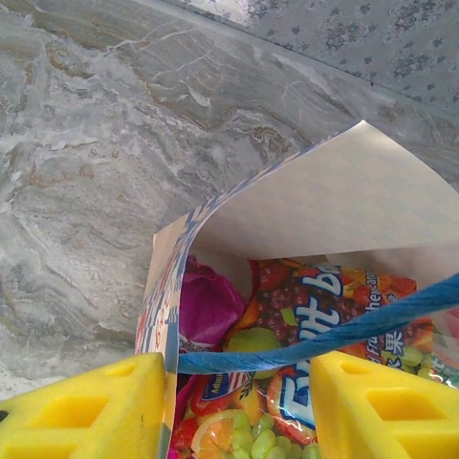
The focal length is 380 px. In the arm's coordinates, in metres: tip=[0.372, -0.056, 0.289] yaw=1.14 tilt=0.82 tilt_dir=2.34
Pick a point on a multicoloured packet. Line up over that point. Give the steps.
Multicoloured packet: at (241, 415)
Where the gripper would land: (126, 355)
Error right in the image: about 0.050 m
Error up in the image: about -0.030 m
Image right, in the arm's axes = (cos(yaw), sin(yaw)) = (cos(1.14), sin(1.14)) = (0.418, 0.909)
Image up, in the arm's axes = (-sin(yaw), cos(yaw)) = (-0.909, 0.418)
Move = error right * image right + error up * image up = 0.050 * (0.418, 0.909) + (-0.030) * (-0.909, 0.418) = (0.048, 0.033) m
New position = tip + move = (0.372, -0.056) + (0.048, 0.033) = (0.420, -0.023) m
Length of the move = sqrt(0.048^2 + 0.033^2) = 0.058 m
Lined up before moving (within 0.02 m)? 0.058 >= 0.02, so no
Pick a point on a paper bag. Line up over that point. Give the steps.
Paper bag: at (354, 200)
Where the gripper would land: (126, 355)
Error right in the image: about 0.071 m
Error up in the image: about 0.070 m
Image right, in the arm's axes = (cos(yaw), sin(yaw)) = (cos(1.14), sin(1.14)) = (0.418, 0.909)
Image up, in the arm's axes = (-sin(yaw), cos(yaw)) = (-0.909, 0.418)
Move = error right * image right + error up * image up = 0.071 * (0.418, 0.909) + 0.070 * (-0.909, 0.418) = (-0.034, 0.094) m
New position = tip + move = (0.372, -0.056) + (-0.034, 0.094) = (0.338, 0.038) m
Length of the move = sqrt((-0.034)^2 + 0.094^2) = 0.100 m
Lined up before moving (within 0.02 m)? 0.100 >= 0.02, so no
